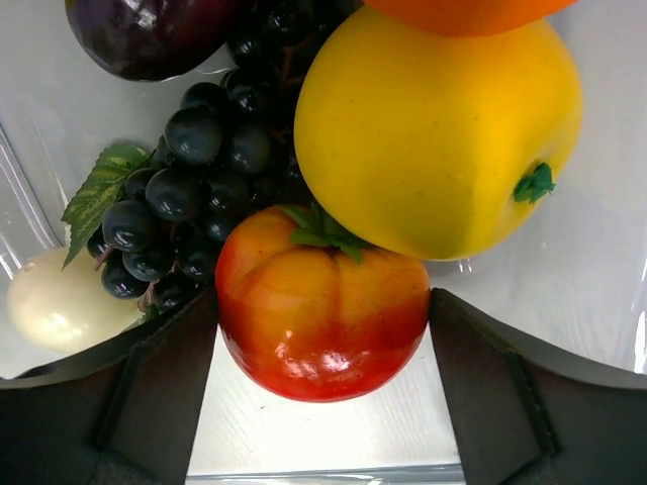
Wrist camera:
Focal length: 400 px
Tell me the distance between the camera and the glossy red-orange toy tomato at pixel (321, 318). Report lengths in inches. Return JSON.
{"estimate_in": 4.5}

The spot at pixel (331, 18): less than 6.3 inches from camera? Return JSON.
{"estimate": true}

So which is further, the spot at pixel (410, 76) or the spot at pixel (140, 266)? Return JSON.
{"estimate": "spot at pixel (140, 266)"}

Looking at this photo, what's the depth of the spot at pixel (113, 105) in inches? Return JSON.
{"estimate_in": 6.8}

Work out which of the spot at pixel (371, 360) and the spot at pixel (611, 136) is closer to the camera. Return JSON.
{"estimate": "spot at pixel (371, 360)"}

